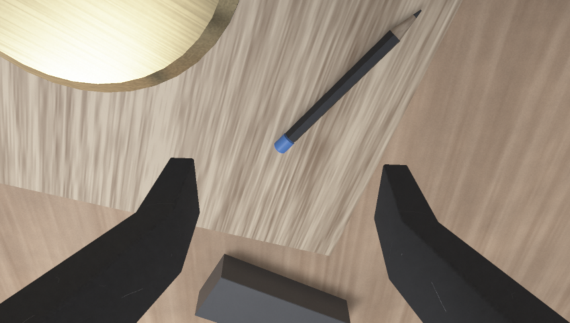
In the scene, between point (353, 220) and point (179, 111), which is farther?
point (353, 220)

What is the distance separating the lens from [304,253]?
0.938 feet

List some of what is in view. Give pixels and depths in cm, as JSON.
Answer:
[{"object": "block", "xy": [264, 297], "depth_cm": 27.7}, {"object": "pencil", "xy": [345, 84], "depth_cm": 21.1}]

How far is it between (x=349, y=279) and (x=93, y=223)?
0.180 m

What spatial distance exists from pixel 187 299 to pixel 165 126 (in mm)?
145

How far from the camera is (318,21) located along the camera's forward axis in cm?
20.2

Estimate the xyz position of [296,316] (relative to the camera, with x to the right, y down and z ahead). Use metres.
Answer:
(0.008, 0.108, 0.288)

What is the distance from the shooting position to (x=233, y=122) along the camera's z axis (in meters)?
0.229

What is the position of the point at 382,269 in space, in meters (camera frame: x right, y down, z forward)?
(0.070, 0.077, 0.296)

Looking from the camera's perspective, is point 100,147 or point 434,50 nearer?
point 434,50

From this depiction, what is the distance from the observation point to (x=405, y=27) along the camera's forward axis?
0.198 meters

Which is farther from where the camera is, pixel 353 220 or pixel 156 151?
pixel 353 220

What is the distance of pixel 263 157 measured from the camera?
0.242 metres

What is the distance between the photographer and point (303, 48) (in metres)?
0.208

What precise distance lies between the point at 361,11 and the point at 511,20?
0.248ft

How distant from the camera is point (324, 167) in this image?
24.7 cm

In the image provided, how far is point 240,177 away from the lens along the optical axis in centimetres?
24.9

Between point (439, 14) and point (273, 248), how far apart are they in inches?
6.90
